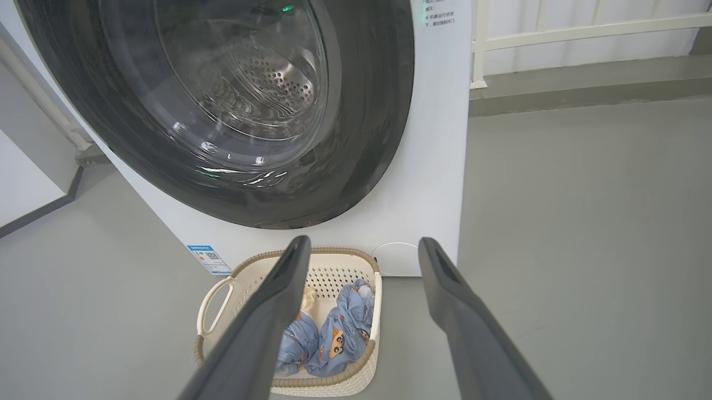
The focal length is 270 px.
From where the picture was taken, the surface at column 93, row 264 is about 850mm away.
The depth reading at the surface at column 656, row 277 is 470mm.
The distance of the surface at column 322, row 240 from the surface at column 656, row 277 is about 600mm.
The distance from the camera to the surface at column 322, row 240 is 523mm.
